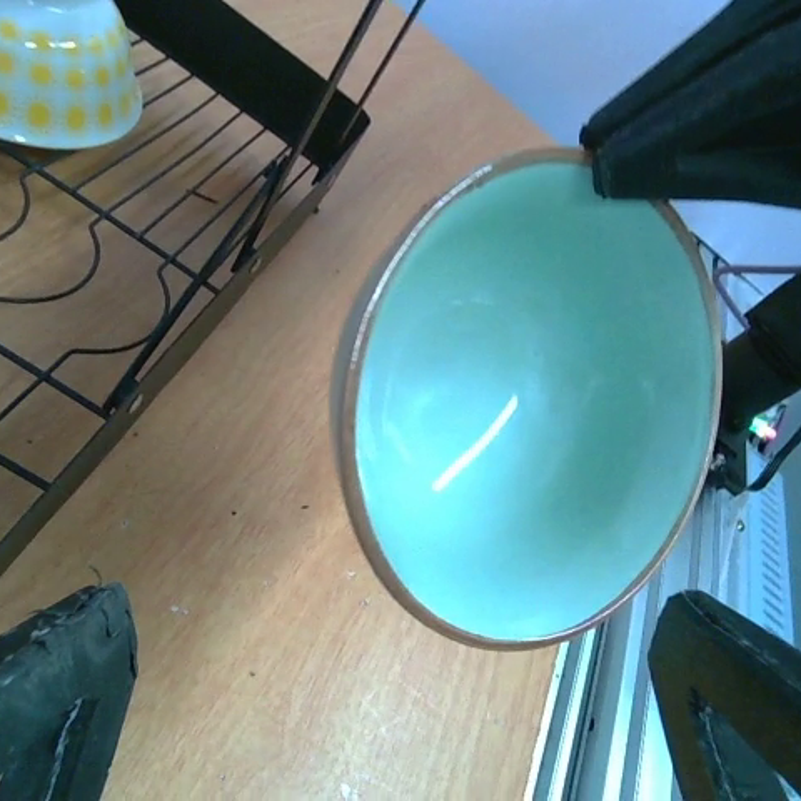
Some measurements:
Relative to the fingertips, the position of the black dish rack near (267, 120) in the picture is higher.
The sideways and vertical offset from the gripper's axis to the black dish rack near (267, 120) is 3.2 inches left and 1.9 inches up.
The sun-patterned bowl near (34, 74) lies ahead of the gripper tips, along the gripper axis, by 9.4 inches.
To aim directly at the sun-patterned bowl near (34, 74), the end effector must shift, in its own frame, up.
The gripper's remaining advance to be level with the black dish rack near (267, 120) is 14.5 inches.
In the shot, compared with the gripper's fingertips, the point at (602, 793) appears lower.
